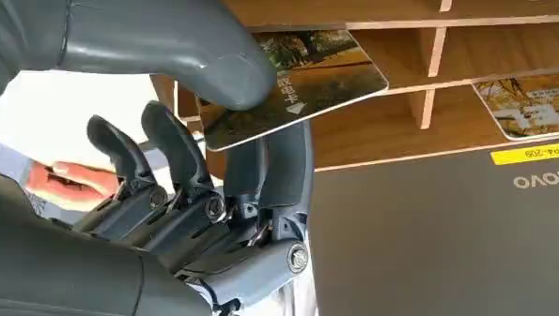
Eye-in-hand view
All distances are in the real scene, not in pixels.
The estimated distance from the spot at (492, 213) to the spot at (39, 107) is 37 centimetres.
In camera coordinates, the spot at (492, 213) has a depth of 28 centimetres.
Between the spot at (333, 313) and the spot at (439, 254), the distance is 8 centimetres.
